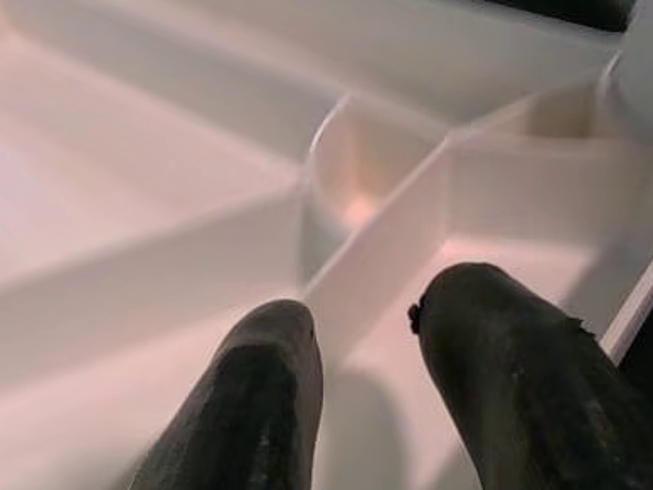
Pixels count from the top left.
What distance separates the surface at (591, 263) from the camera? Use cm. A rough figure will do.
16
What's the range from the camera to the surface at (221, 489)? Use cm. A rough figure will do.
6
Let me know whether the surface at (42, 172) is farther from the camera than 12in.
no
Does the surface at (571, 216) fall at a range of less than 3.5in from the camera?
no
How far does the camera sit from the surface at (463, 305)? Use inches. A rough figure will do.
4
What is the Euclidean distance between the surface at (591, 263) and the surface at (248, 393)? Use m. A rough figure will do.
0.11
